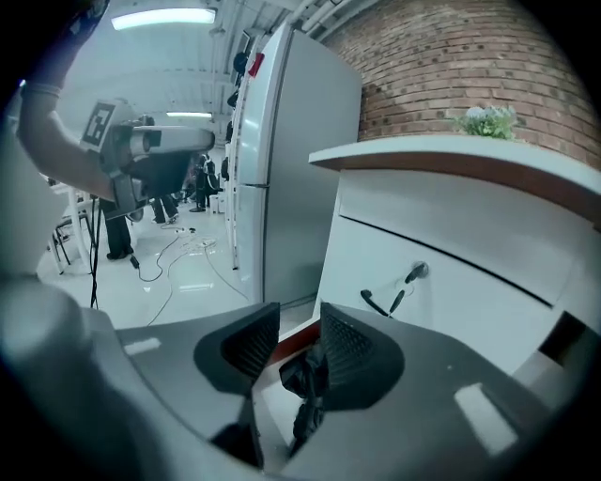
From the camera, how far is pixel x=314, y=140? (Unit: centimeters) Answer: 55.5 centimeters
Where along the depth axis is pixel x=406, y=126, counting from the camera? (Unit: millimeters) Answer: 488 millimeters
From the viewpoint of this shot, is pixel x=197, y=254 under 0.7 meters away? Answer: no
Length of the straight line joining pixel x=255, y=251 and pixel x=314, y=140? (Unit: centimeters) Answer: 55.0 centimeters
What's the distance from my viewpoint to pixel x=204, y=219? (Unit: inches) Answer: 92.4 inches
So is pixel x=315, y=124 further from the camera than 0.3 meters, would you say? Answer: yes
